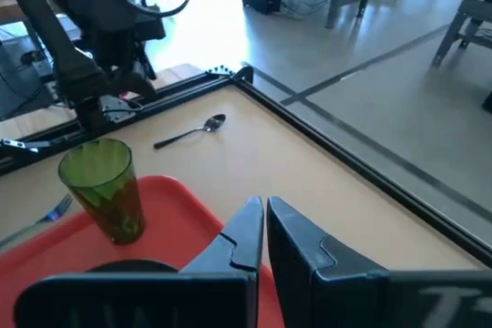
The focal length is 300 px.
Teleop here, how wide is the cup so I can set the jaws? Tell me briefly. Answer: Approximately 8.4 cm.
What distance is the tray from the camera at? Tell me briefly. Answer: Estimated at 48.7 cm.
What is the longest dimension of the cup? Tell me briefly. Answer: Approximately 16.3 cm.
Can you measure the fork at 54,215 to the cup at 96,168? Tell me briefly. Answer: Around 17.4 cm.
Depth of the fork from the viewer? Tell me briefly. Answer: Looks like 53.2 cm.
